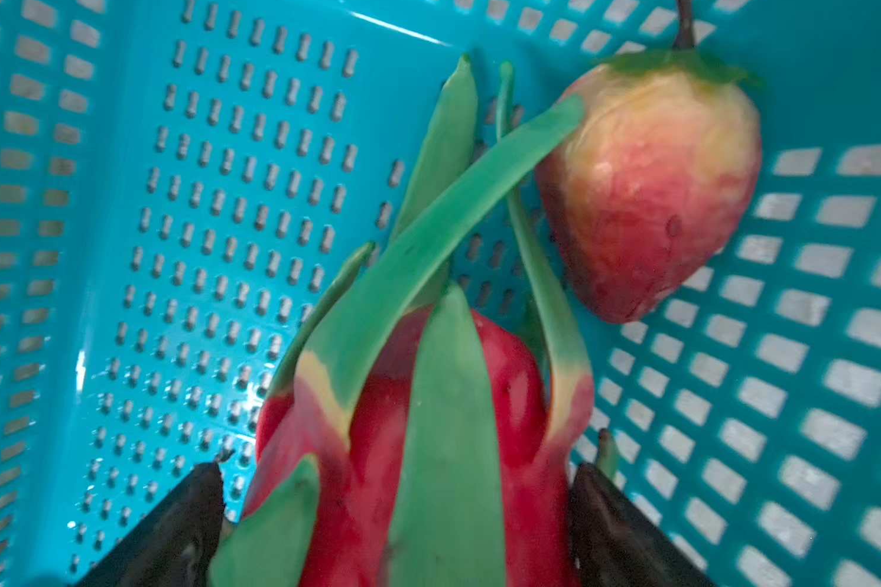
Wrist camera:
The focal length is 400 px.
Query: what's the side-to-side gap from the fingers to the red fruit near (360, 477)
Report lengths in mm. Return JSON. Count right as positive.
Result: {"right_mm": -8}
